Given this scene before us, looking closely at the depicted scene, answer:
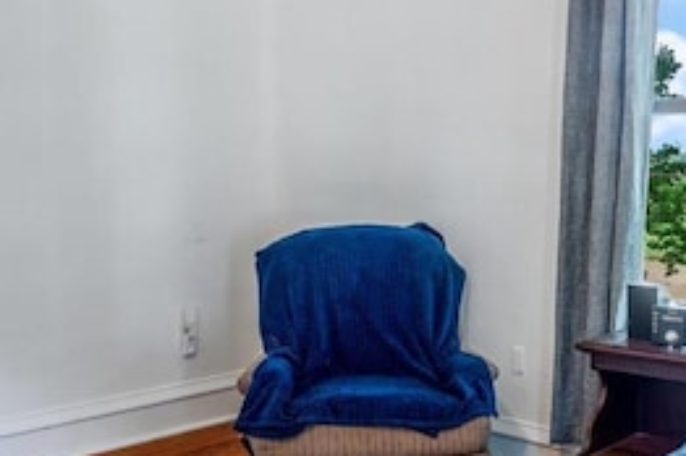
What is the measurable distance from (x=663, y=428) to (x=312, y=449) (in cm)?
112

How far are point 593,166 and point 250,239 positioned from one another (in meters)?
1.86

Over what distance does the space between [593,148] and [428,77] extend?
2.92 feet

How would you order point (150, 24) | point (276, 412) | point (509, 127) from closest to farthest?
point (276, 412) < point (509, 127) < point (150, 24)

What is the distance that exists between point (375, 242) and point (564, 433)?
3.12 ft

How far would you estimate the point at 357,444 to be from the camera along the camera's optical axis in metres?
2.69

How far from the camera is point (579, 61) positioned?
290cm

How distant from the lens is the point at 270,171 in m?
4.27

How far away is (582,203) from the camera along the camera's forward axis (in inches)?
115

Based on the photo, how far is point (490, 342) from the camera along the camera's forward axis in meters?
3.38

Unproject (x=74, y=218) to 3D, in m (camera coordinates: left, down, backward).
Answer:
(1.07, -0.04, -3.67)

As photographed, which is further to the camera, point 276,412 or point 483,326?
point 483,326

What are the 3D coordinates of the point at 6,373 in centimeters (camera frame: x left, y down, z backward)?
(125, 54, -349)

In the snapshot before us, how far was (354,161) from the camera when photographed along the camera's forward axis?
153 inches

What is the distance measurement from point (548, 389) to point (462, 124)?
1.07 meters

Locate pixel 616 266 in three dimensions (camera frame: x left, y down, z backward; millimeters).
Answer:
(-906, 125, -2796)

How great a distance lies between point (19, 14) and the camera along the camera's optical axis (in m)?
3.47

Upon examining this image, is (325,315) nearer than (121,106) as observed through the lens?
Yes

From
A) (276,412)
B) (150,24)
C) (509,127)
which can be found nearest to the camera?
(276,412)

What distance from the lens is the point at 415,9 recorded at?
359 centimetres

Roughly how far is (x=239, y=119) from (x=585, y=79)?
5.97 feet

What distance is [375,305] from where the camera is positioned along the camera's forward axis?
312 cm

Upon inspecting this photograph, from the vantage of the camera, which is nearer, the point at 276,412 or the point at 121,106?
the point at 276,412
